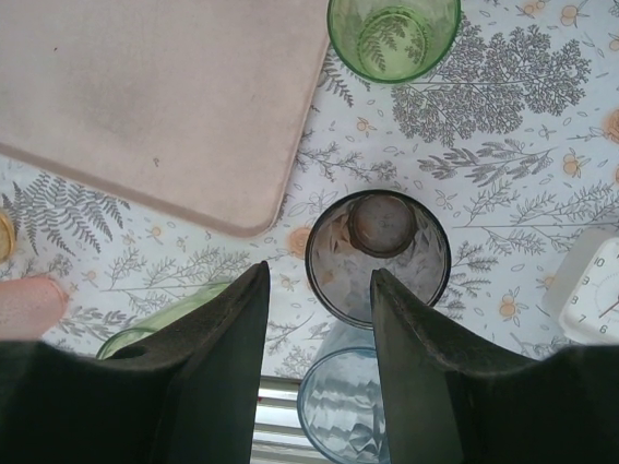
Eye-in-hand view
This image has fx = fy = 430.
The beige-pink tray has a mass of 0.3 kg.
[request] At what distance from the camera does the spot at pixel (567, 91) appear?
[reply] 33.1 centimetres
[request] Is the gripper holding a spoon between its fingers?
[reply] No, there is no spoon between the gripper's fingers.
[request] Could you estimate how far the spot at pixel (467, 214) is from the camera?
[reply] 36.4 centimetres
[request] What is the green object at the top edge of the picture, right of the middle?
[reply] A green see-through cup
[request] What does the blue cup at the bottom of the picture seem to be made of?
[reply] Clear blue plastic or glass
[request] distance from camera to the clock seen at (617, 294)?
[reply] 32.6 centimetres
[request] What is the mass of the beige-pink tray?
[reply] 0.3 kg
[request] In three-dimensional space, how far apart are the spot at pixel (504, 325) and the clock seen at (617, 294)?
[reply] 9.1 centimetres
